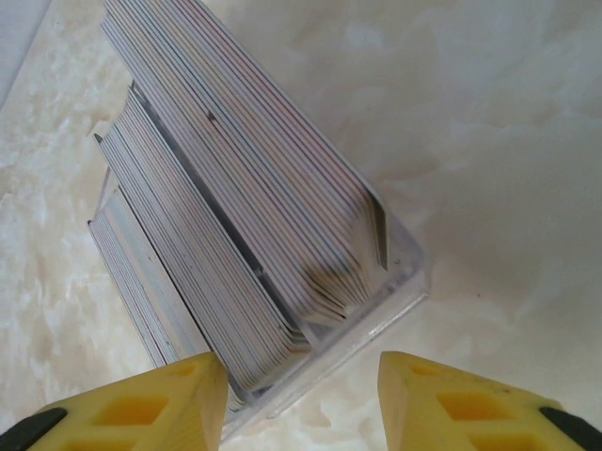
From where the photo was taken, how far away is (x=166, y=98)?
0.331 ft

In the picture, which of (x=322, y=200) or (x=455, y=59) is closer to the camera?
(x=322, y=200)

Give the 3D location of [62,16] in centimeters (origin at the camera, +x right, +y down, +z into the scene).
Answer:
(-17.0, -15.2, 26.0)

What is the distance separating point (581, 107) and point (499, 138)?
0.02 metres

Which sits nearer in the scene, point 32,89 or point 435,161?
point 435,161

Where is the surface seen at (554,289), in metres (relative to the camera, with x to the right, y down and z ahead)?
(0.073, 0.017, 0.106)

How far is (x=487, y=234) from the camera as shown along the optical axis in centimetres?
11.5

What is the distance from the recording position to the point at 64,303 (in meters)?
0.27

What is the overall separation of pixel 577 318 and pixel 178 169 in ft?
0.39

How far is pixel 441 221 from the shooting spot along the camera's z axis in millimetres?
122

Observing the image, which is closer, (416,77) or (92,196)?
(416,77)

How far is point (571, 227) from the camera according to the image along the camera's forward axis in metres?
0.10

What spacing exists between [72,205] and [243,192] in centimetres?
22.2

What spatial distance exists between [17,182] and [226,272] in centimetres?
31.2

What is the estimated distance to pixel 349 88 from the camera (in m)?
0.14

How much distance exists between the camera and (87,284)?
246 millimetres

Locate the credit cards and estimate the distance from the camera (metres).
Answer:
[235,208], 0.089 metres

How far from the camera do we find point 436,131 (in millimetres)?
123

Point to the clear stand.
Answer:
[403,281]
